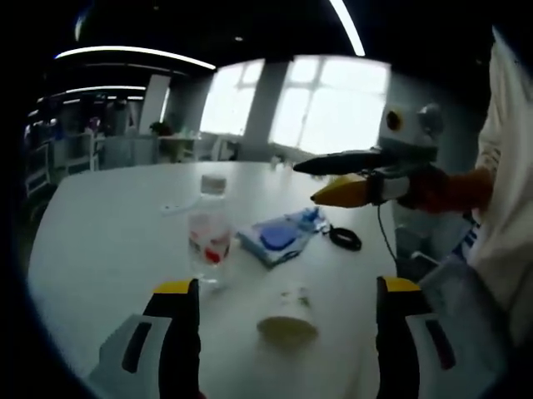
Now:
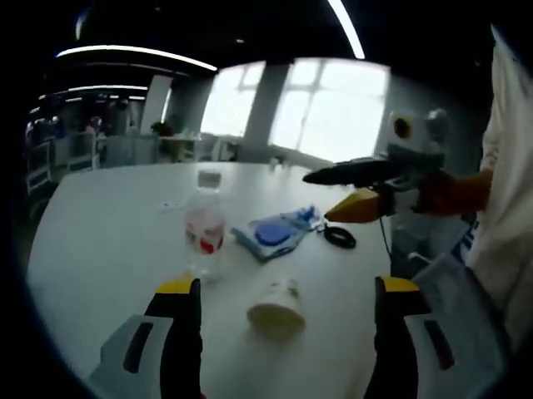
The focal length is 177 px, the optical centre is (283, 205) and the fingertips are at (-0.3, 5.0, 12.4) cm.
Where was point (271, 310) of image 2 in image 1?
[284, 322]
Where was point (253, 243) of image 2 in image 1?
[259, 248]
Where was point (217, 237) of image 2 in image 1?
[223, 245]
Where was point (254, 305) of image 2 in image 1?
[266, 318]
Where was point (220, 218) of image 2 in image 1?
[225, 225]
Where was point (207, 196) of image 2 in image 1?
[211, 203]
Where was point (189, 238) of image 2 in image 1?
[193, 248]
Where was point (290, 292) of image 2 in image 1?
[301, 301]
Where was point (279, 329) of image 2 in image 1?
[291, 339]
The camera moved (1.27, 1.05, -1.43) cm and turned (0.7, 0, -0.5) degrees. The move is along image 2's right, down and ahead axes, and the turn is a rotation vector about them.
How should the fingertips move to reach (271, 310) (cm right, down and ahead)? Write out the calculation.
Match in image 1: (284, 322)
Lens distortion: too large to triangulate
Depth ~ 18.2 cm
Right of the camera ~ -1.4 cm
Down from the camera ~ 12.4 cm
From the fingertips = (right, down, depth) - fingertips = (-1.4, 12.4, 18.2) - (-0.3, 5.0, 12.4) = (-1.1, 7.4, 5.8) cm
If I closed now, would that point be between the fingertips? no
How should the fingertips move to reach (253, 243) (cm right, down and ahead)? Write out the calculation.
Match in image 1: (259, 248)
Lens distortion: small
Corrected for the turn = (259, 248) rotated by (-0.7, 0, 0.5) degrees = (259, 250)
Parallax in y = 250 - 243 = 7 px, too small to triangulate
Depth ~ 36.1 cm
Right of the camera ~ -6.3 cm
Down from the camera ~ 8.1 cm
From the fingertips = (right, down, depth) - fingertips = (-6.3, 8.1, 36.1) - (-0.3, 5.0, 12.4) = (-6.0, 3.1, 23.7) cm
If I closed now, would that point be between the fingertips? no
